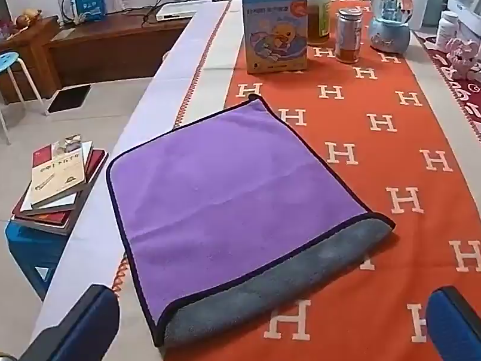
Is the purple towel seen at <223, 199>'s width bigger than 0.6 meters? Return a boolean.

False

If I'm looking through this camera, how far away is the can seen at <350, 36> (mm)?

Estimated at 707 millimeters.

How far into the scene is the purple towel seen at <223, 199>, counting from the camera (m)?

The purple towel seen at <223, 199> sits about 0.475 meters away.

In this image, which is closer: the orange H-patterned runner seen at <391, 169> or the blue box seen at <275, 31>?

The orange H-patterned runner, I think.

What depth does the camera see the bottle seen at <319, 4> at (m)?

Around 0.742 meters.

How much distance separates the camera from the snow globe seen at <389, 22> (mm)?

Around 740 millimeters.

